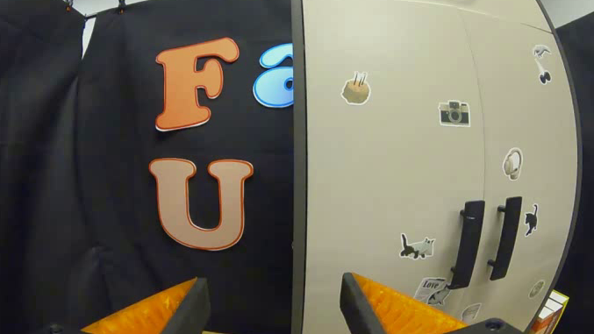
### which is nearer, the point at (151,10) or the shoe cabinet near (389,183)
The shoe cabinet near (389,183)

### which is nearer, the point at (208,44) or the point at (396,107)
The point at (396,107)

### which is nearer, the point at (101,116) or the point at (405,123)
The point at (405,123)

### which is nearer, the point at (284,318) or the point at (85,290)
The point at (85,290)

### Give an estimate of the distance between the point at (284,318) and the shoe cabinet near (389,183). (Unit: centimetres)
65 cm

